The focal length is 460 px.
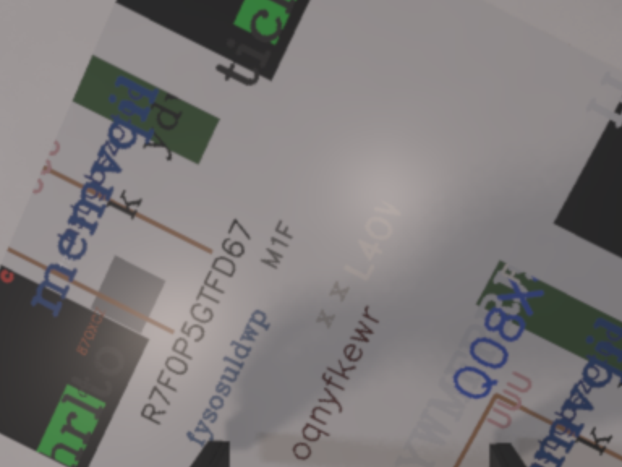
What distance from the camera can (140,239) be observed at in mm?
167

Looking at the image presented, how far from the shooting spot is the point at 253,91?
0.155 metres

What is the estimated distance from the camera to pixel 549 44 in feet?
0.458

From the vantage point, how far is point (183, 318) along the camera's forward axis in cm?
16.9

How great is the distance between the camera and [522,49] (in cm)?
14.1

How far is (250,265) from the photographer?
0.163m

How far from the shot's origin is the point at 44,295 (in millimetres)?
175

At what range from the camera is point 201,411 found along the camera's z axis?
173mm

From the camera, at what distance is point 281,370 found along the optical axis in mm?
167
